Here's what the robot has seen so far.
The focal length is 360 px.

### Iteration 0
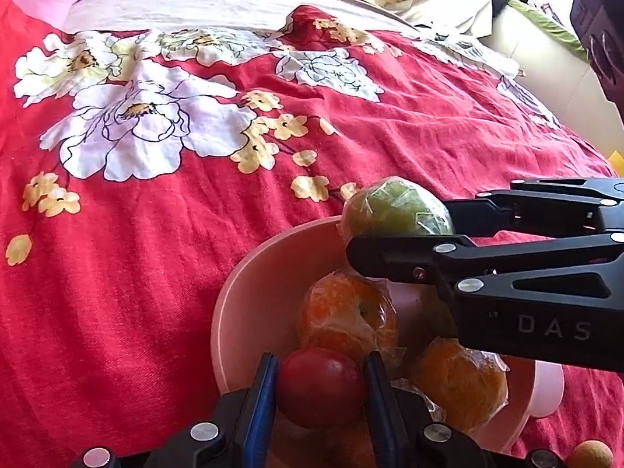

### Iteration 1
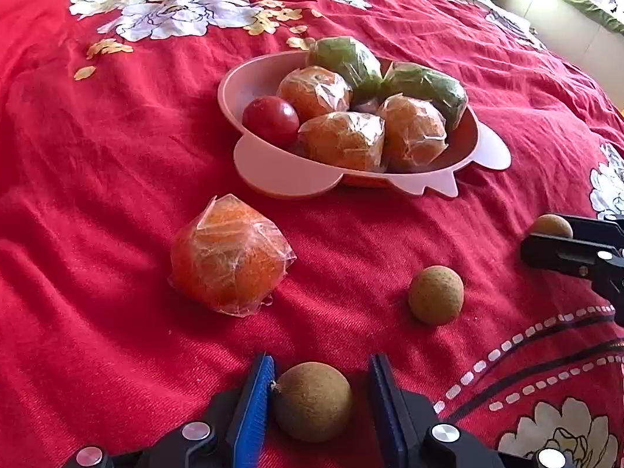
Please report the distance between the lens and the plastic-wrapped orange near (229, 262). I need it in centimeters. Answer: approx. 10.7cm
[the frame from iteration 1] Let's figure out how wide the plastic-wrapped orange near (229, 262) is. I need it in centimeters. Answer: approx. 3.6cm
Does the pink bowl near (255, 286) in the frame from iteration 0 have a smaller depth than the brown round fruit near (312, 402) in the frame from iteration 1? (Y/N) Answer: N
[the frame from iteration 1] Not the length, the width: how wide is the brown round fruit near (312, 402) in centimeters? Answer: approx. 2.5cm
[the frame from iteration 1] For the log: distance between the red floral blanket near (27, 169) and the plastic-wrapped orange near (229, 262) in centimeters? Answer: approx. 13.6cm
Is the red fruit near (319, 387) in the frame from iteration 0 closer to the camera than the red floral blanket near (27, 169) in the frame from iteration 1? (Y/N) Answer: Y
